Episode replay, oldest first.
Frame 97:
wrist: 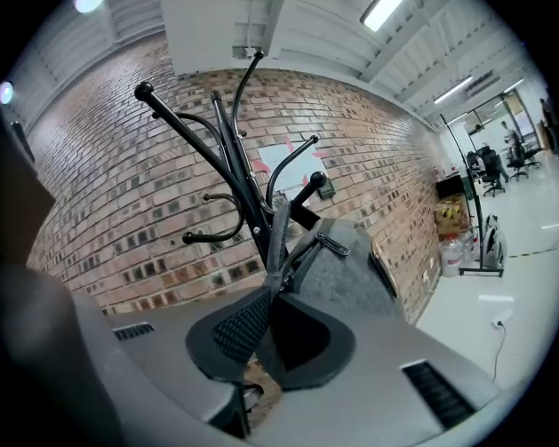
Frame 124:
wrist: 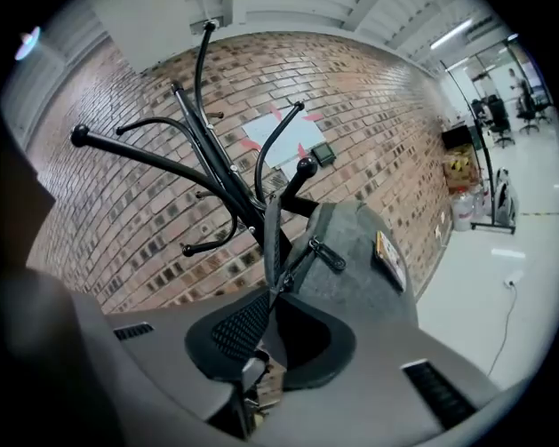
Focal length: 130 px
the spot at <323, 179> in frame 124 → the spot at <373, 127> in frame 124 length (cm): 52.2
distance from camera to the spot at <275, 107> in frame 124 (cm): 45.7
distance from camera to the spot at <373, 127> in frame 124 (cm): 57.7
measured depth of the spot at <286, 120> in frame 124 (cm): 21.0
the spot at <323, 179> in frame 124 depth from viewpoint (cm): 51.6
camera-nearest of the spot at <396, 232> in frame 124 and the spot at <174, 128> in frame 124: spot at <174, 128> in frame 124
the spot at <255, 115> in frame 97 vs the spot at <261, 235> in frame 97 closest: spot at <261, 235> in frame 97
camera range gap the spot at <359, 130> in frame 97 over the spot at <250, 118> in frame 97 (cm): 22.8
